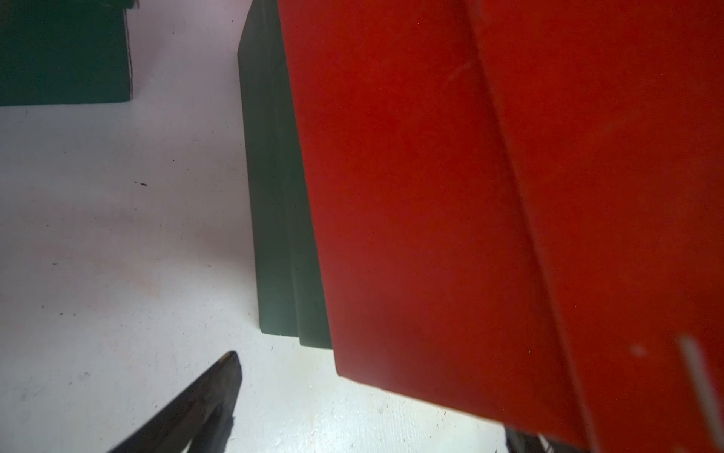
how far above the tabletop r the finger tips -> approximately 135 mm
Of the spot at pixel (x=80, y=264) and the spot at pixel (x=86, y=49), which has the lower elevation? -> the spot at pixel (x=80, y=264)
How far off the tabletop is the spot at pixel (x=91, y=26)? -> approximately 64 mm
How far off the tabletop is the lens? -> approximately 218 mm
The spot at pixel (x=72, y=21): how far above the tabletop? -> approximately 66 mm
